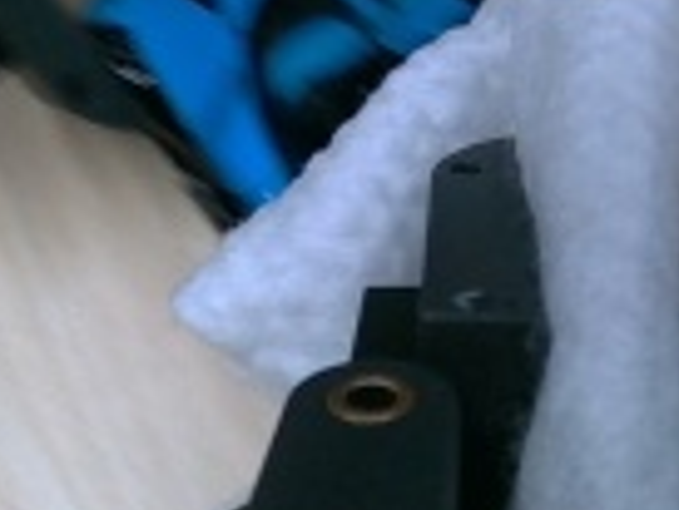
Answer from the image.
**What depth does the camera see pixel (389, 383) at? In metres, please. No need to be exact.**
0.07 m

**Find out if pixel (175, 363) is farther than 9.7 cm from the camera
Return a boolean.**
true

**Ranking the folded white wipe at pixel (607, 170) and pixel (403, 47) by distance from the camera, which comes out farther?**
pixel (403, 47)

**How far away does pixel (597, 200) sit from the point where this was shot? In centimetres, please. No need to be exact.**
8 cm

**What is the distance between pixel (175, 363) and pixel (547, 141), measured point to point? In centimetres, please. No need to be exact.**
8 cm

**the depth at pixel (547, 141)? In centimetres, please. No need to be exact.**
9 cm

